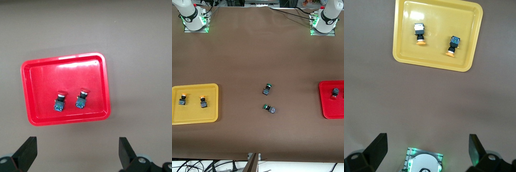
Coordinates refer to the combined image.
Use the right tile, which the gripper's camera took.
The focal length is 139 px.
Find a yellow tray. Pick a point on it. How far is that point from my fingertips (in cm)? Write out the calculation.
Where the fingertips would meet: pixel (429, 137), depth ≈ 16.4 cm
Yellow tray: pixel (467, 21), depth ≈ 55.9 cm
Forward = object depth − fingertip depth = 55.9 − 16.4 = 39.5 cm
Right of the fingertips ≈ 12.5 cm
Down from the fingertips ≈ -32.3 cm
Straight-line distance = √(forward² + right² + down²) = √(39.5² + 12.5² + (-32.3)²) = 52.5 cm
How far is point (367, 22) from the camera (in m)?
0.563
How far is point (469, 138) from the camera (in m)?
0.143
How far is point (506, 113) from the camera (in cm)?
67.4
